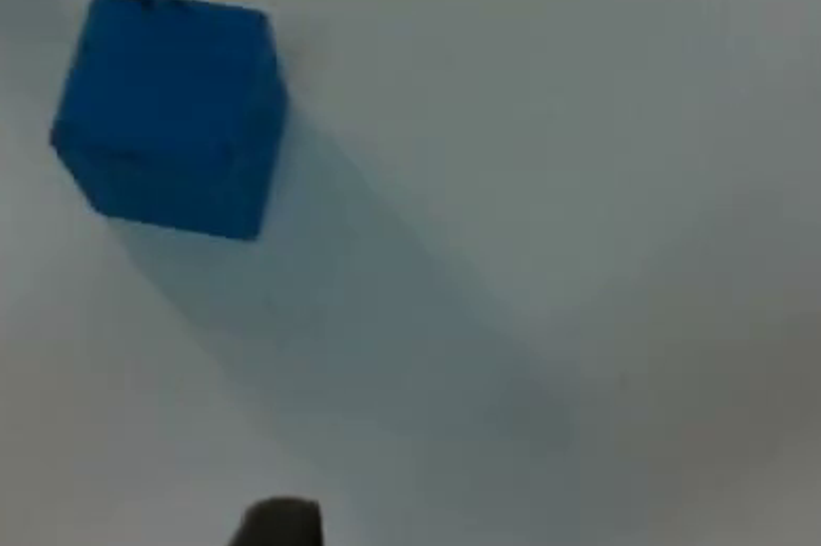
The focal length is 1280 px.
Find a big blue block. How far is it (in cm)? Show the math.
Position in the image: (169, 125)
Edges: (151, 222), (189, 1)
Size in the image = sqrt((189 - 151)^2 + (222 - 1)^2) = 224 px
Physical size: about 6.5 cm
Distance from the camera = focal length * physical size / size in the image = 1280 * 6.5 / 224 = 37.1 cm
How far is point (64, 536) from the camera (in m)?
0.345
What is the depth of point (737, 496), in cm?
33.9
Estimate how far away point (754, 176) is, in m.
0.375
